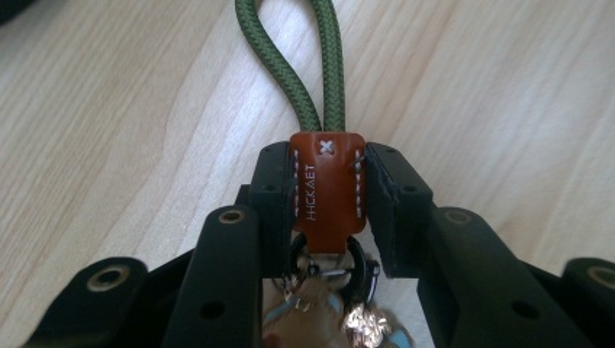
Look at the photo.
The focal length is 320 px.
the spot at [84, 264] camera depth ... 4.5 inches
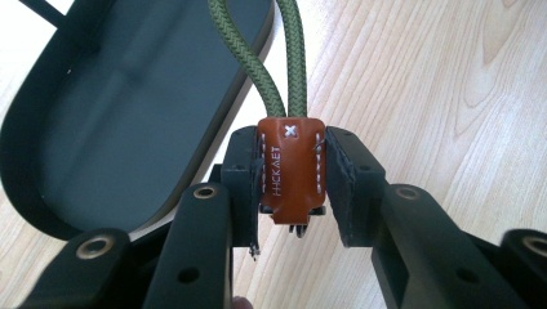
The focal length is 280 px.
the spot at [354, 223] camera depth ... 3.2 inches
